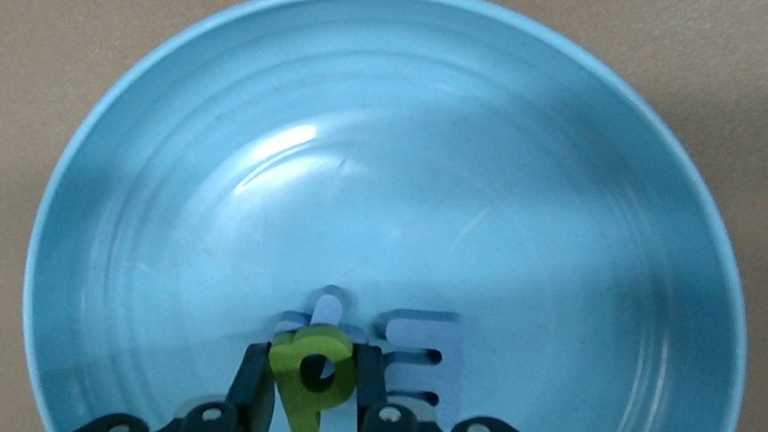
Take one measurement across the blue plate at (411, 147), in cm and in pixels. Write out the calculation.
Real size ≈ 18.4 cm
Opposite edges: (47, 188), (737, 275)
Apparent size = √((737 - 47)² + (275 - 188)²) = 695 px
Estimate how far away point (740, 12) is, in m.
0.143
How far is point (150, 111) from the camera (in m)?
0.152
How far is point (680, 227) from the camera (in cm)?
13.1
